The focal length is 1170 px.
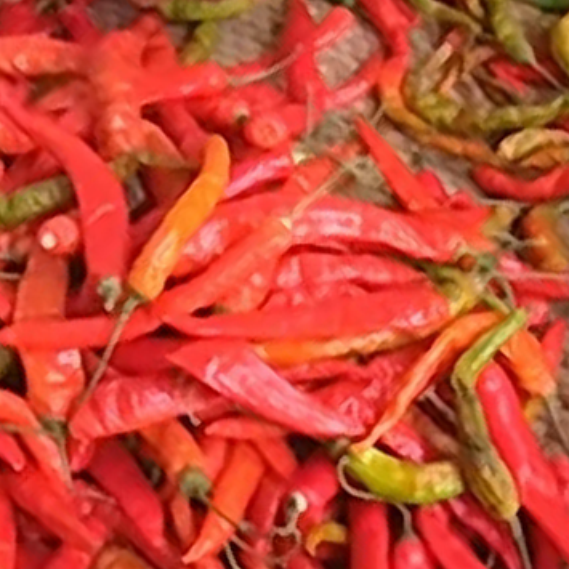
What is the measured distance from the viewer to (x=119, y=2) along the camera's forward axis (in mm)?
647

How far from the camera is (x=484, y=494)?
1.282ft

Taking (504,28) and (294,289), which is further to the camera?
(504,28)

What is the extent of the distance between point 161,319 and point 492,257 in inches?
5.26

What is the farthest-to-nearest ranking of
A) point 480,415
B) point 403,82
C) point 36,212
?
point 403,82 → point 36,212 → point 480,415

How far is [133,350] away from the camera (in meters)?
0.406

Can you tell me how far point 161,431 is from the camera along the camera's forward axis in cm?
40.3

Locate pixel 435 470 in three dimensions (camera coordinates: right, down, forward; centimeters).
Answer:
(5.2, 6.4, 39.8)

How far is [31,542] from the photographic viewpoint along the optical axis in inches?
16.75

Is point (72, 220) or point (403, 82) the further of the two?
point (403, 82)

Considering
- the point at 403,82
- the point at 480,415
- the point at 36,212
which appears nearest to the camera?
the point at 480,415

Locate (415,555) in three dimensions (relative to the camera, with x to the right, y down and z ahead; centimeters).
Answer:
(4.4, 9.2, 39.1)

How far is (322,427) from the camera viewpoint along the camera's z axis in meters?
0.399

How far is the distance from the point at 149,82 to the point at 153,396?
0.486 ft

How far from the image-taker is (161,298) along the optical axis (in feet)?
1.328

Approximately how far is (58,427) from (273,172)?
0.121 m

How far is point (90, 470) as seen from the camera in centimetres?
42.5

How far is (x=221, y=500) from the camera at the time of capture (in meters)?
0.404

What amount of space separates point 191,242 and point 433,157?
18.0cm

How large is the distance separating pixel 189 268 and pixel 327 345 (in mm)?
55

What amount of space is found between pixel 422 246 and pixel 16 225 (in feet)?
0.503

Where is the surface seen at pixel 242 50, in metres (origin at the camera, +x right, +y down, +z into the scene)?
(-0.021, -0.119, 0.609)

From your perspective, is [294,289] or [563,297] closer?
[294,289]
